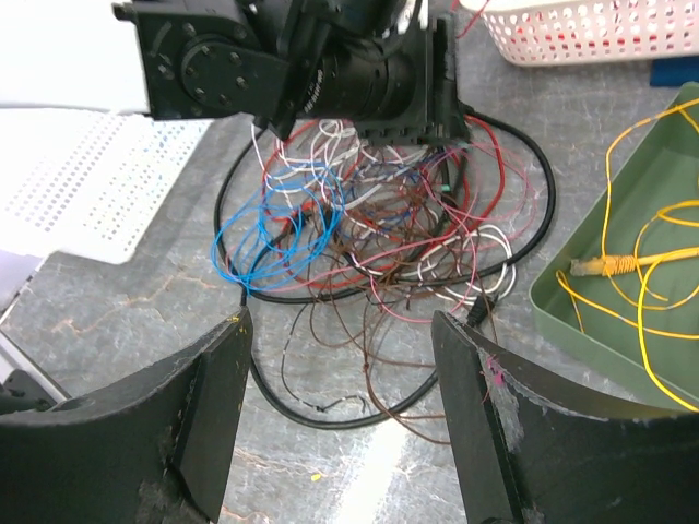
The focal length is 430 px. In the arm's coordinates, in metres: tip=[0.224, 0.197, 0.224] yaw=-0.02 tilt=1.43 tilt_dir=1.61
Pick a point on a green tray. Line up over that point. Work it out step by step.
Green tray: at (656, 179)
Spot straight below the gripper: (455, 429)
Error right in the picture ≈ 0.187 m
Error up in the picture ≈ 0.173 m
Picture right, in the arm's axes = (cos(yaw), sin(yaw)) = (cos(-0.02), sin(-0.02)) = (1.000, -0.020)
Picture up, in the arm's axes = (-sin(yaw), cos(yaw)) = (0.020, 1.000)
Move = error right × picture right + error up × picture up = 0.187 × (1.000, -0.020) + 0.173 × (0.020, 1.000) = (0.190, 0.169) m
New position = tip + move = (0.224, 0.197) + (0.190, 0.169) = (0.414, 0.366) m
Distance to move = √(0.190² + 0.169²) = 0.254 m
Lined up before moving (within 0.02 m)? 0.254 ≥ 0.02, so no
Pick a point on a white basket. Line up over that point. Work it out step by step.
White basket: at (535, 33)
Spot straight below the gripper: (455, 429)
Error right in the picture ≈ 0.130 m
Error up in the picture ≈ 0.314 m
Picture right, in the arm's axes = (cos(yaw), sin(yaw)) = (cos(-0.02), sin(-0.02)) = (1.000, -0.020)
Picture up, in the arm's axes = (-sin(yaw), cos(yaw)) = (0.020, 1.000)
Move = error right × picture right + error up × picture up = 0.130 × (1.000, -0.020) + 0.314 × (0.020, 1.000) = (0.136, 0.311) m
New position = tip + move = (0.224, 0.197) + (0.136, 0.311) = (0.360, 0.508) m
Distance to move = √(0.136² + 0.311²) = 0.339 m
Lined up before moving (within 0.02 m)? 0.339 ≥ 0.02, so no
